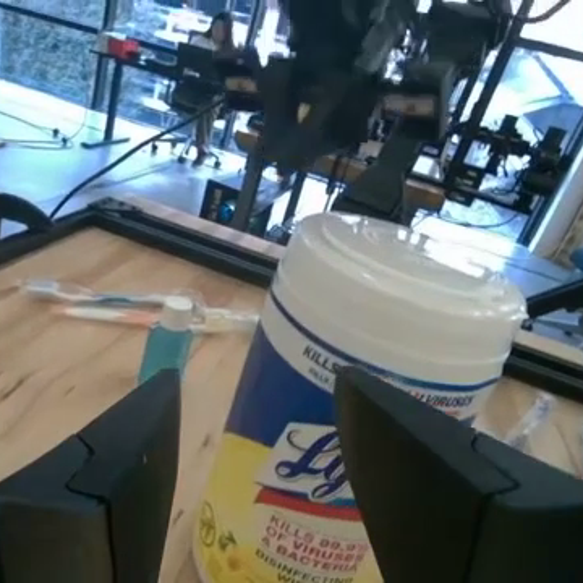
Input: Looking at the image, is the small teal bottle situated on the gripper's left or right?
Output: Left
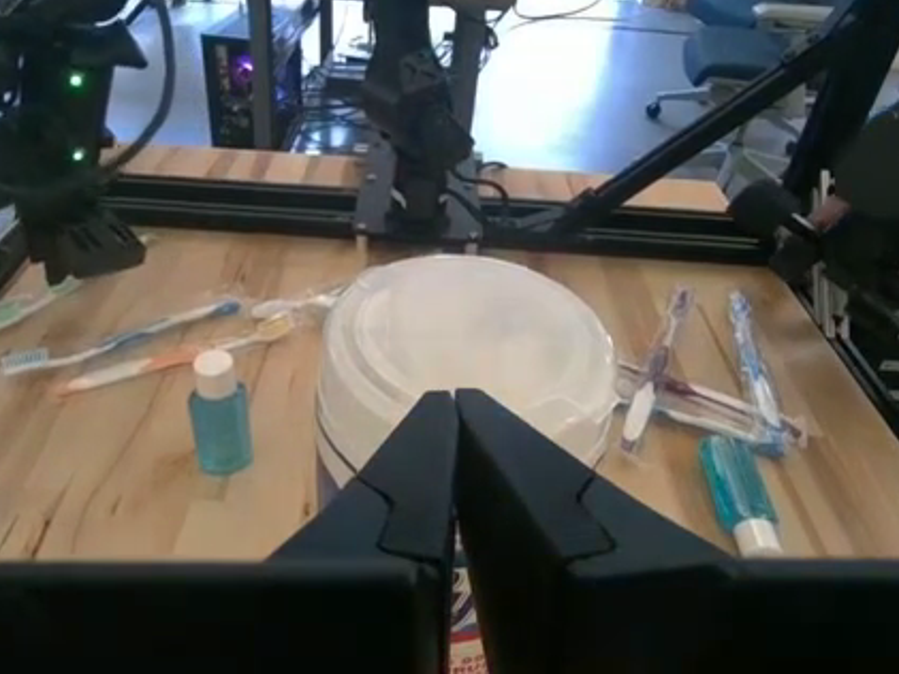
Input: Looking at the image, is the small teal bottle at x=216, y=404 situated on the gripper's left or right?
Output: Left
